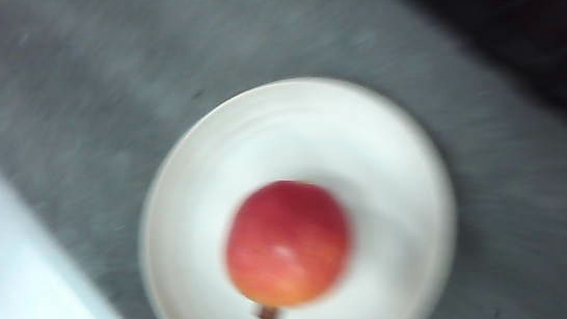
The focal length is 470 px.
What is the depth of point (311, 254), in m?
0.250
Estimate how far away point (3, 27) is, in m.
0.391
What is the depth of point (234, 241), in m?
0.261
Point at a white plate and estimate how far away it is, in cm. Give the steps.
Position in the image: (329, 132)
Opposite edges: (141, 234), (454, 234)
Size in the image = 454 − 141 = 313 px
Physical size ≈ 21.0 cm
Depth = focal length × physical size ÷ size in the image = 470 × 21.0 ÷ 313 = 31.5 cm
